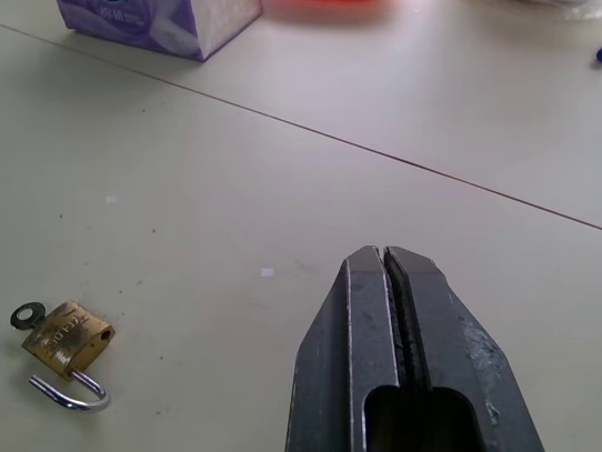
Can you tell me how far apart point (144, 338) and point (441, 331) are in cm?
14.1

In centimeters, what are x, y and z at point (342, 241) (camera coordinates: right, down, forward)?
(2.0, 0.8, 20.9)

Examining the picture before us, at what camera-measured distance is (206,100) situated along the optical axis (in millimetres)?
298

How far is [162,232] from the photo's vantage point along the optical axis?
21.5cm

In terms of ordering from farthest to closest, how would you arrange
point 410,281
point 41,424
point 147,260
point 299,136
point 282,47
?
point 282,47, point 299,136, point 147,260, point 41,424, point 410,281

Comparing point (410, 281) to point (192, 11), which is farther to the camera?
point (192, 11)

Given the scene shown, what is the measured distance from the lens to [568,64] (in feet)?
1.042

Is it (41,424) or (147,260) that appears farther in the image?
(147,260)

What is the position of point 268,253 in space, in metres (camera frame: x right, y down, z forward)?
(-0.015, 0.013, 0.205)

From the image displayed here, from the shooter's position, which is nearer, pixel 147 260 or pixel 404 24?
pixel 147 260

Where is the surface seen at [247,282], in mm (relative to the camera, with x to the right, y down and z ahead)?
(-24, 25, 193)

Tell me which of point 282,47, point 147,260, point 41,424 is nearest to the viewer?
point 41,424

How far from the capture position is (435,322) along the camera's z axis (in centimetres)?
6.7

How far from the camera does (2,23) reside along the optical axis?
388 mm

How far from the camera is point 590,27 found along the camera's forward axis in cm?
35.7

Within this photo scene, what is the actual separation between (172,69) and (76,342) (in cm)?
22.9

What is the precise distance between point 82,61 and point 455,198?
0.295 metres

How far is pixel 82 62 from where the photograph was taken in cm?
34.0

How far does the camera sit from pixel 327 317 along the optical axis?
7.1cm

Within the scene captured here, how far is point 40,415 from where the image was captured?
155 millimetres

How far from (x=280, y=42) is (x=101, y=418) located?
0.976 feet

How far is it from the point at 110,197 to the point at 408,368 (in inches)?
8.21
